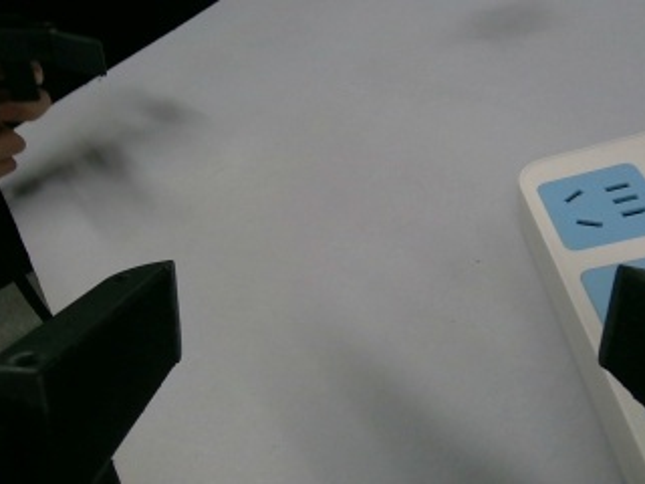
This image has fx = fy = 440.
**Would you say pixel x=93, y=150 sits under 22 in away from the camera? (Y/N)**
Y

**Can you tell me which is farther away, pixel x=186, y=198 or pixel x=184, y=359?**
pixel x=186, y=198

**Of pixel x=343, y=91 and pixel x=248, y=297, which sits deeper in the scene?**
pixel x=343, y=91

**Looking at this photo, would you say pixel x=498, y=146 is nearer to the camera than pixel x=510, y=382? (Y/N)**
N

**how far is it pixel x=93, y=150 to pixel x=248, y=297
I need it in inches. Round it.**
11 in

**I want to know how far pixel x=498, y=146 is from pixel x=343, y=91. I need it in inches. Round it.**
5 in

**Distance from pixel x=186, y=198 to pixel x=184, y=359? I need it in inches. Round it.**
5 in

